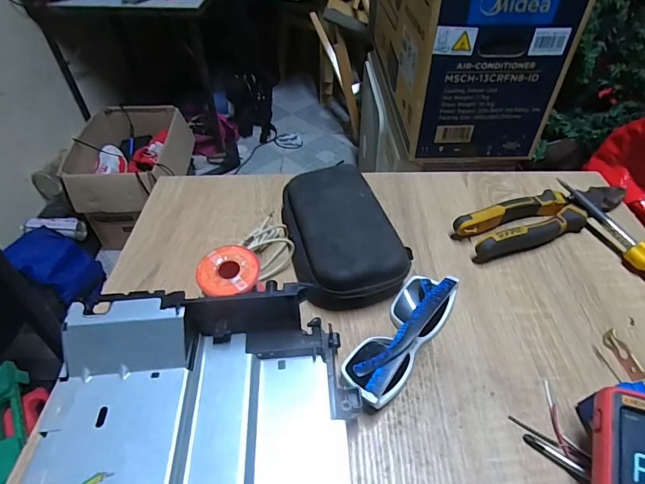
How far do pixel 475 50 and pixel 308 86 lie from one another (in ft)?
5.728

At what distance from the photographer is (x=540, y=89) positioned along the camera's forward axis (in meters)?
0.730

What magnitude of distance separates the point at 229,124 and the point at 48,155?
2.198 feet

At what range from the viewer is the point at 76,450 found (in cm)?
24.2

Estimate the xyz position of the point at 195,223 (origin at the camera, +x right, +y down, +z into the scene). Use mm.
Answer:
(-147, -21, 472)

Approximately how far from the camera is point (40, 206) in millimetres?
1457

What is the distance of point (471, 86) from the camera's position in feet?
2.392

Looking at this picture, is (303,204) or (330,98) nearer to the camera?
(303,204)

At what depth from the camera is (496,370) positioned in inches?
13.12

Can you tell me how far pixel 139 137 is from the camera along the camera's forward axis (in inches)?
57.64

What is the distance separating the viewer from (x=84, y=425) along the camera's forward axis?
0.824ft

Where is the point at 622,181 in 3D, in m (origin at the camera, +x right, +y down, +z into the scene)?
(0.643, -0.128, 0.820)

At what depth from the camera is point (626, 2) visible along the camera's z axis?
2.572 feet

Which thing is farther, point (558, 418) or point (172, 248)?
point (172, 248)

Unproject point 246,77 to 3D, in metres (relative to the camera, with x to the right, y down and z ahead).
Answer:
(-0.324, -0.714, 1.745)

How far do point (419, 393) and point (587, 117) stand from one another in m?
0.896

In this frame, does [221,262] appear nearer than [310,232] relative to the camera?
Yes

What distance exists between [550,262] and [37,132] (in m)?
1.650

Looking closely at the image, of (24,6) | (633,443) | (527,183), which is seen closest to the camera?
(633,443)

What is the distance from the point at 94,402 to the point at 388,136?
3.038 feet

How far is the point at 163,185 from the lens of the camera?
1.718ft

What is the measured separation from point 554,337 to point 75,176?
135.7 cm

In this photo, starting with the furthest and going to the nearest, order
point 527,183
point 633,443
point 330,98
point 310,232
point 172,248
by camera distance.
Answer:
1. point 330,98
2. point 527,183
3. point 172,248
4. point 310,232
5. point 633,443
